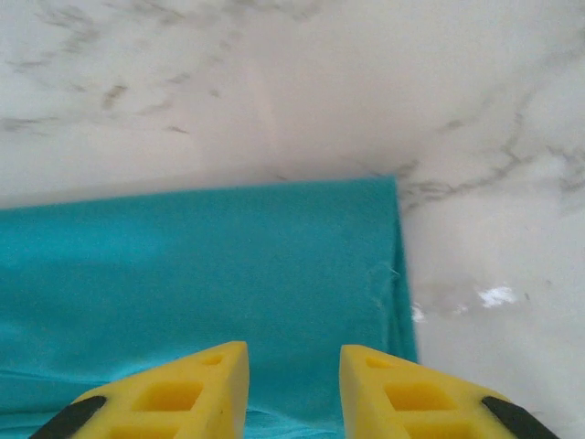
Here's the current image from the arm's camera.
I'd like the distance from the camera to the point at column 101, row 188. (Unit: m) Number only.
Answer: 0.173
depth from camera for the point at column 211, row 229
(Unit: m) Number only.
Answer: 0.161
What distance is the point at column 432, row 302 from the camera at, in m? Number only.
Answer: 0.158
